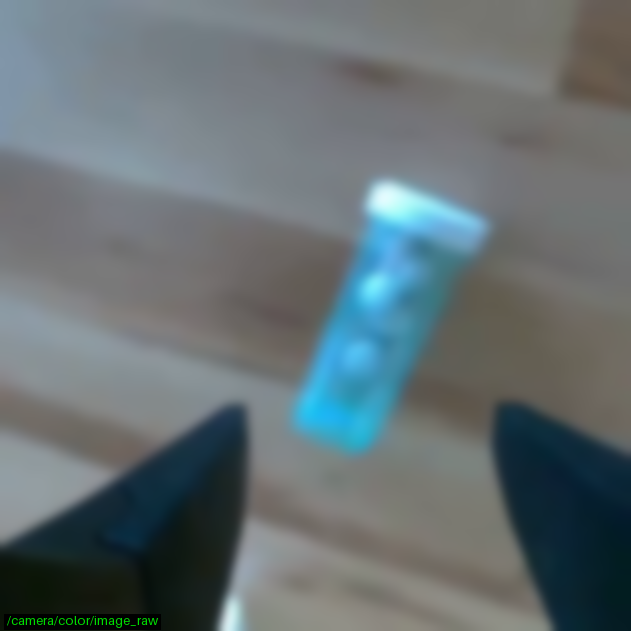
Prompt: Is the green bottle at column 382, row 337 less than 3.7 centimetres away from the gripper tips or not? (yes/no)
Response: No.

